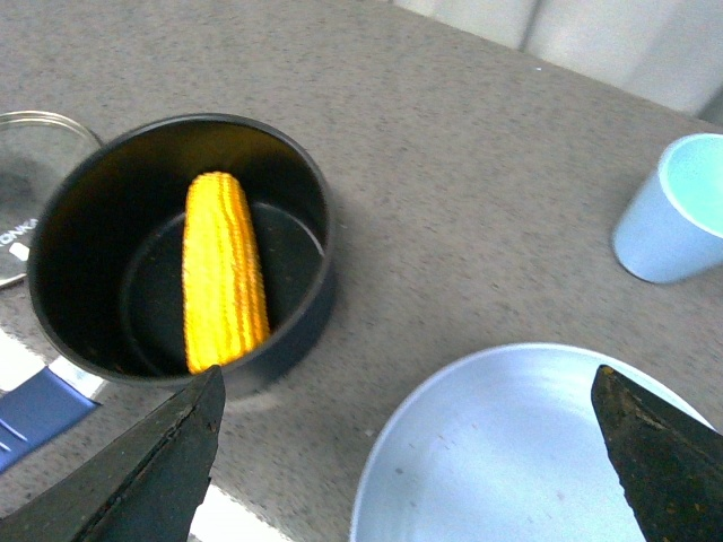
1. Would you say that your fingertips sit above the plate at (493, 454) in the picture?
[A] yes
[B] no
[A]
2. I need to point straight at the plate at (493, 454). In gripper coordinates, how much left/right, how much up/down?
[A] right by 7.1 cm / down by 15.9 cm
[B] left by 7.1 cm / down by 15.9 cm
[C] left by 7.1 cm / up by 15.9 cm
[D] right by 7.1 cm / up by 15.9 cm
[A]
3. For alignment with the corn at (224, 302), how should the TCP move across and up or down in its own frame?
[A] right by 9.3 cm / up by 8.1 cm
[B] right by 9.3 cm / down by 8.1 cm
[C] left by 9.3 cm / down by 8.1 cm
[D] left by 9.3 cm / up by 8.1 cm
[C]
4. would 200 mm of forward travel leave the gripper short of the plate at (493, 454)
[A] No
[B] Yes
[A]
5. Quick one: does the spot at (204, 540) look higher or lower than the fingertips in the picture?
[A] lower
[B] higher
[A]
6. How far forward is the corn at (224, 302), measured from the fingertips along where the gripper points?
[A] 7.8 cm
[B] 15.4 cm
[B]
